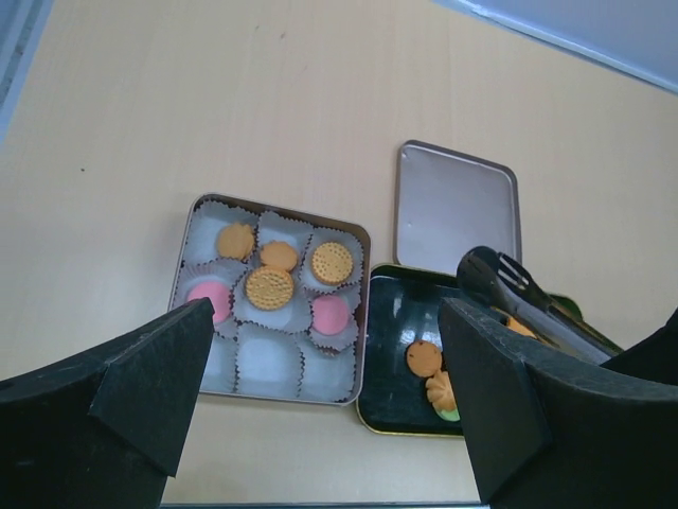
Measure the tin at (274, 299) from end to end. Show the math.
Real size ≈ 19.2 cm
Endpoints: (172, 290), (367, 309)
Size in pixels = √((367 - 172)² + (309 - 290)²) = 196 px
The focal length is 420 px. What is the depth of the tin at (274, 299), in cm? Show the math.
Distance from the camera = focal length · real size / size in pixels = 420 · 19.2 / 196 = 41.1 cm
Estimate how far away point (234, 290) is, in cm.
40.7
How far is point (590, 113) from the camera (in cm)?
69.0
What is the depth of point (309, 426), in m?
0.414
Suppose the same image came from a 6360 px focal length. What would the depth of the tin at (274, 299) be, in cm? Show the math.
Distance from the camera = focal length · real size / size in pixels = 6360 · 19.2 / 196 = 623.0 cm
